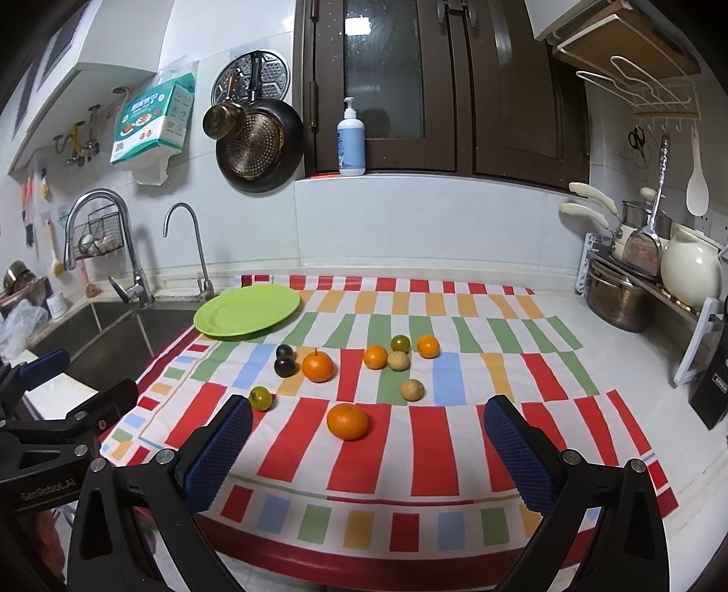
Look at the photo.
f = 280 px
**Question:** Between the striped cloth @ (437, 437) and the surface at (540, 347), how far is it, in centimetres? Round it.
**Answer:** about 26 centimetres

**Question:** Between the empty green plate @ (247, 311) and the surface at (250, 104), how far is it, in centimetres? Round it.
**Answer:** about 46 centimetres

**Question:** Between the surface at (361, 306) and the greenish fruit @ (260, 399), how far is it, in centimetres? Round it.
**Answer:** about 30 centimetres

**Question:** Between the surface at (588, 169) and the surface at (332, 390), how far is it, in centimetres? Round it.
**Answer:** about 83 centimetres

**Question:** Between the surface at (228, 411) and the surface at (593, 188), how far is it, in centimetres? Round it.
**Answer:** about 71 centimetres

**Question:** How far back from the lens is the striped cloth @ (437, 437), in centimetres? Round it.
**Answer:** about 27 centimetres

